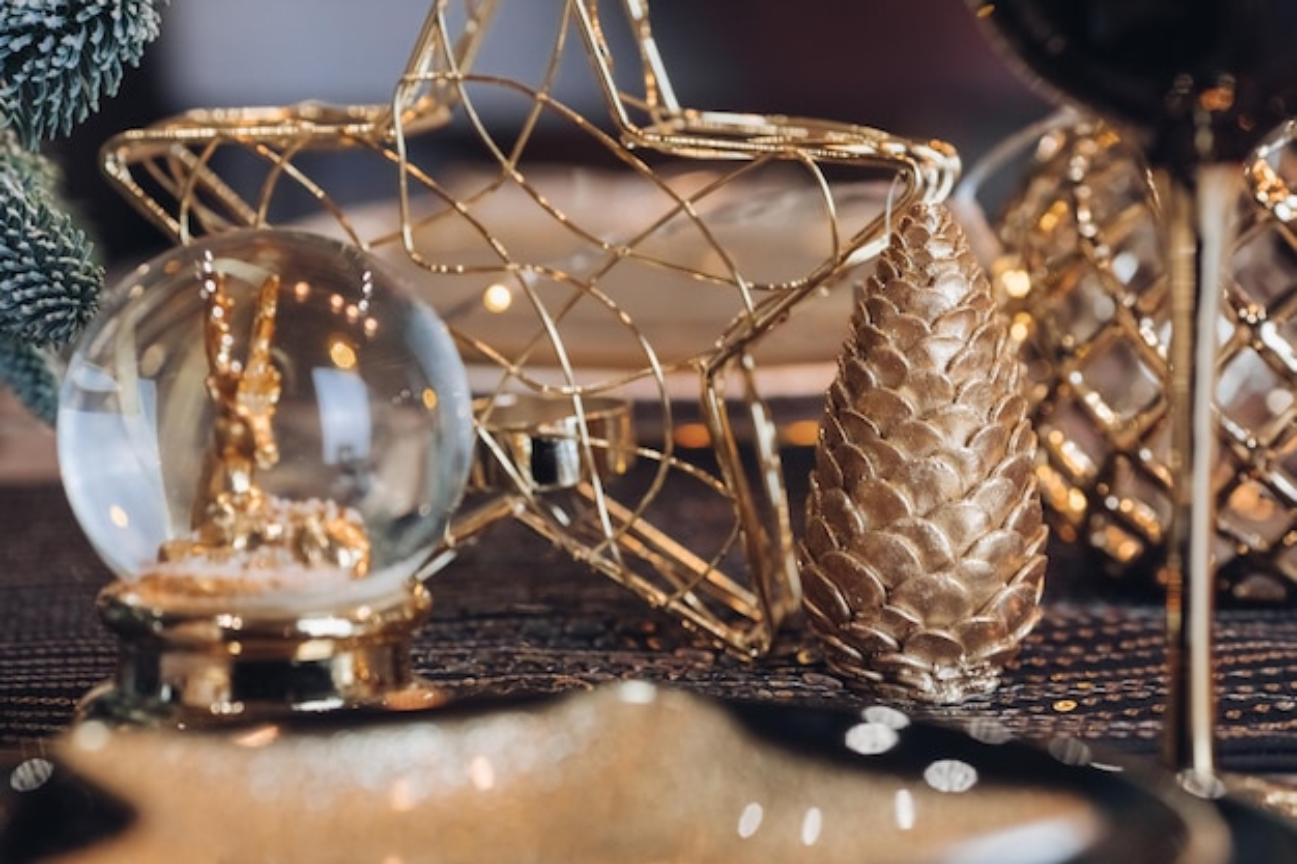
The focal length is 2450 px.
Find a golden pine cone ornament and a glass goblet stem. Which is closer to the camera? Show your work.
Golden pine cone ornament: pixel (927, 481), depth ~ 52.8 cm
Glass goblet stem: pixel (1194, 456), depth ~ 46.7 cm
Compare the depths: 46.7 < 52.8
Closer: glass goblet stem
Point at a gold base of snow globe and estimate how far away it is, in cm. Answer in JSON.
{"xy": [257, 659], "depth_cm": 48.4}
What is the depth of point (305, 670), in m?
0.486
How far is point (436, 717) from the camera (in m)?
0.449
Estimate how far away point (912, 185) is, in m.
0.546
